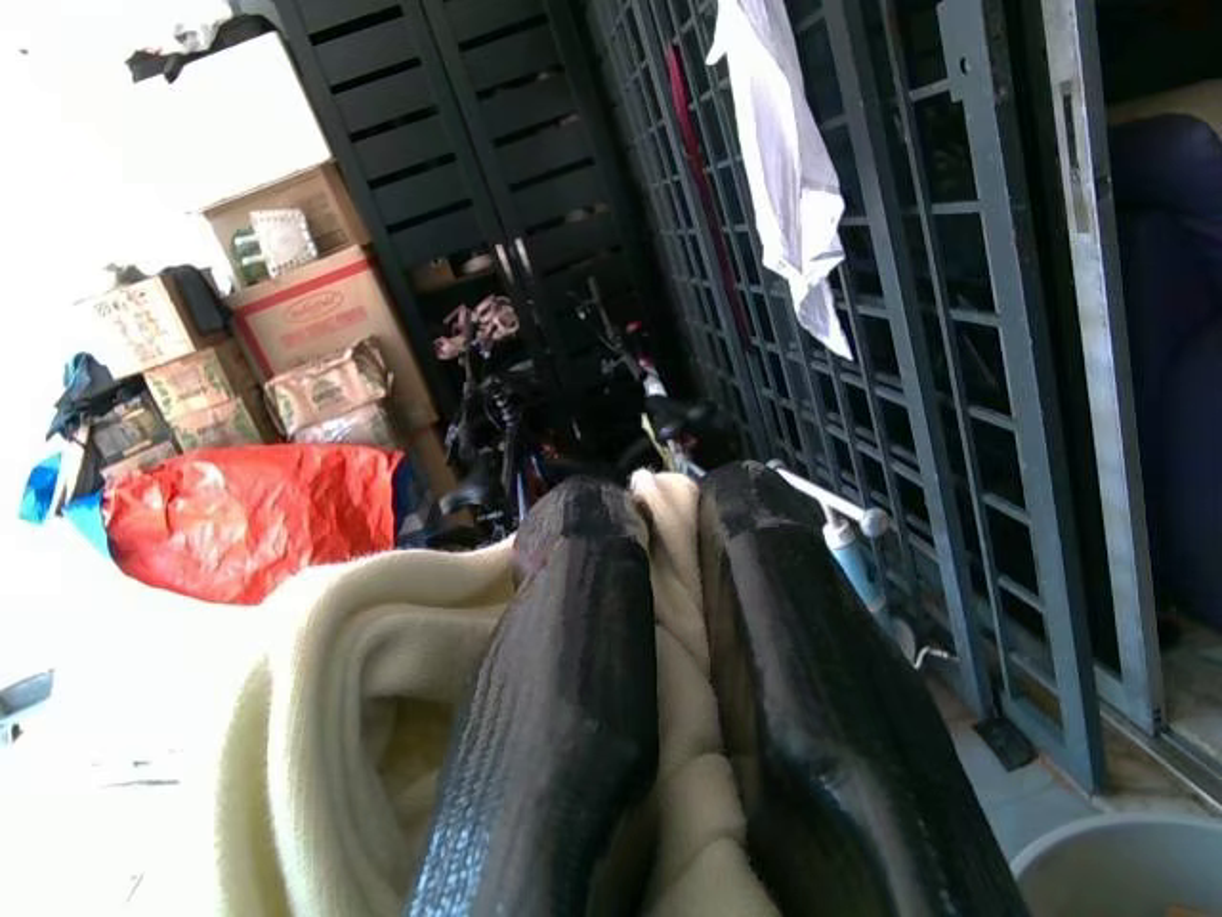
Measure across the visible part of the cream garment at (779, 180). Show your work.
Actual size ≈ 10.7 cm
Edge pixels: (750, 189), (833, 166)
Size in the image = √((833 − 750)² + (189 − 166)²) = 86 px
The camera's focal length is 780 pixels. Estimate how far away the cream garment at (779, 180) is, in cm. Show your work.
Distance = focal length × actual size / size in the image = 780 × 10.7 / 86 = 97.0 cm
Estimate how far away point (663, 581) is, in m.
0.084
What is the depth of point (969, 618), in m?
1.167
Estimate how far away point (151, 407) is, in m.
2.075
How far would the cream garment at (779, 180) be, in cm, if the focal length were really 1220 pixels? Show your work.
Distance = focal length × actual size / size in the image = 1220 × 10.7 / 86 = 151.8 cm
